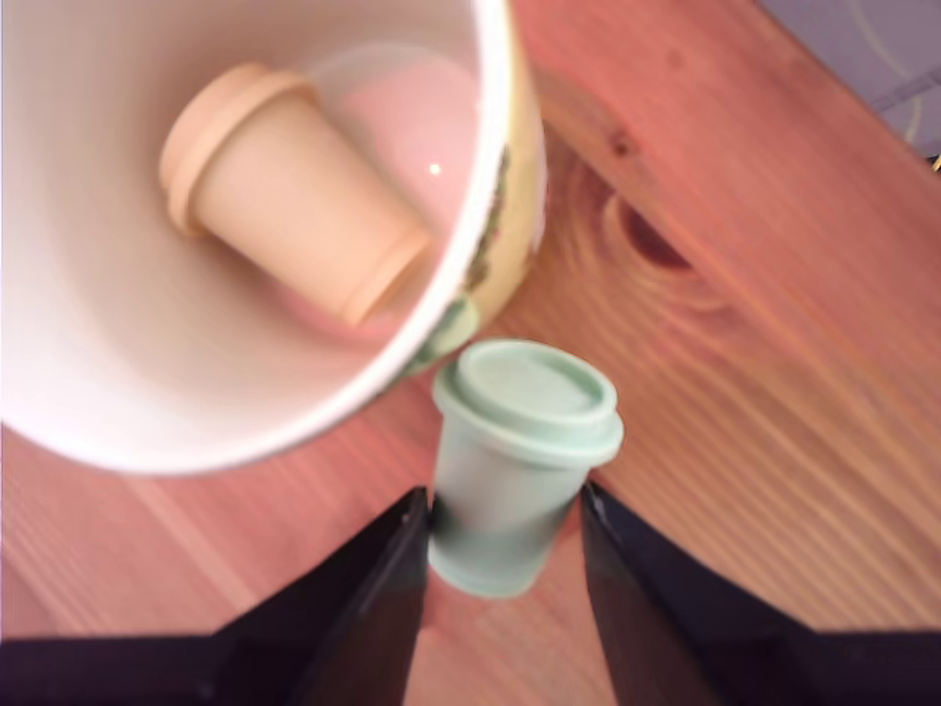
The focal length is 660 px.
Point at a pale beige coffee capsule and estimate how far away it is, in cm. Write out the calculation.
Pixel: (259, 172)
Edge pixels: (233, 245), (352, 148)
Apparent span = √((352 − 233)² + (245 − 148)²) = 154 px
Physical span ≈ 2.9 cm
Depth = focal length × physical span / apparent span = 660 × 2.9 / 154 = 12.4 cm
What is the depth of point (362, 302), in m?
0.12
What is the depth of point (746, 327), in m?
0.14
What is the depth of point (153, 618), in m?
0.18
